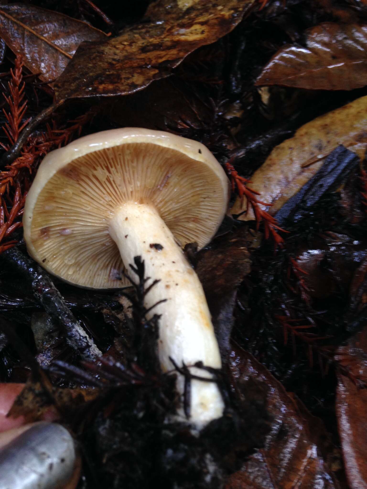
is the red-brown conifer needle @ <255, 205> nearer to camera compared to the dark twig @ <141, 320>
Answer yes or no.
no
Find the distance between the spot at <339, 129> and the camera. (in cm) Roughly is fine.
18 centimeters
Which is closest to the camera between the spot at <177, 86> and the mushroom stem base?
the mushroom stem base
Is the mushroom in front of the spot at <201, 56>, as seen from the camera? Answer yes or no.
yes
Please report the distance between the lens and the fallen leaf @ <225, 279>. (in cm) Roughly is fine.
16 centimeters
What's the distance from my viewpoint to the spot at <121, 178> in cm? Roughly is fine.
17 centimeters
